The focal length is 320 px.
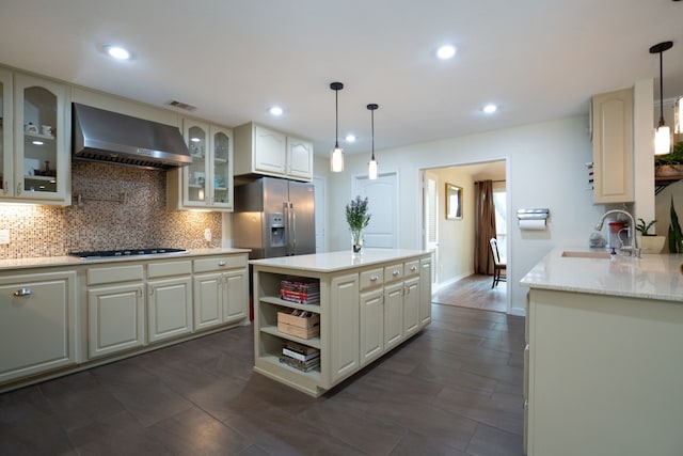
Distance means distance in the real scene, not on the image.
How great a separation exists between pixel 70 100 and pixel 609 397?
418cm

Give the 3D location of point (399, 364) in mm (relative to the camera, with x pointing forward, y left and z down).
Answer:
(2709, -492, 1155)

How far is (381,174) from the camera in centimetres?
537

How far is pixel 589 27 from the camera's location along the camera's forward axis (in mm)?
2047

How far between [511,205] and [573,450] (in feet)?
10.8

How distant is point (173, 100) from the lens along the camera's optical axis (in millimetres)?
3201

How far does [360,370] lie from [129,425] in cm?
154

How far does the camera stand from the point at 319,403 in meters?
2.13

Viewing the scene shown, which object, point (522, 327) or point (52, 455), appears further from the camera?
point (522, 327)

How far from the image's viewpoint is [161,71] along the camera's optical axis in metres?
2.59

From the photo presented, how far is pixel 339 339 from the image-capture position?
2.21 m

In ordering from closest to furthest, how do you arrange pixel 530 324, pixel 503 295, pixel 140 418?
pixel 530 324 → pixel 140 418 → pixel 503 295

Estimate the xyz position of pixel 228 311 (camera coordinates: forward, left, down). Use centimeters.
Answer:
(362, 127, 94)

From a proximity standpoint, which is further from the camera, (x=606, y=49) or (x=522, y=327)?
(x=522, y=327)

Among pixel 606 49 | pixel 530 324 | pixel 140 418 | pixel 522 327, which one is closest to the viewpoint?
pixel 530 324

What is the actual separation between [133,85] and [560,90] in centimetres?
392

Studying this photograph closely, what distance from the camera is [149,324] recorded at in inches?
117

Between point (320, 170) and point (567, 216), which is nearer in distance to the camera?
point (567, 216)

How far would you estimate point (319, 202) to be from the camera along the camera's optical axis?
578cm

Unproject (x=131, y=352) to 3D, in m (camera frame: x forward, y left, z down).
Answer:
(2.93, 1.92, 1.14)

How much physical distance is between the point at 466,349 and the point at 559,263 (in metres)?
1.32

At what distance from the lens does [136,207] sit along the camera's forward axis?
11.3 feet

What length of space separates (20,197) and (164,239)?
1303mm
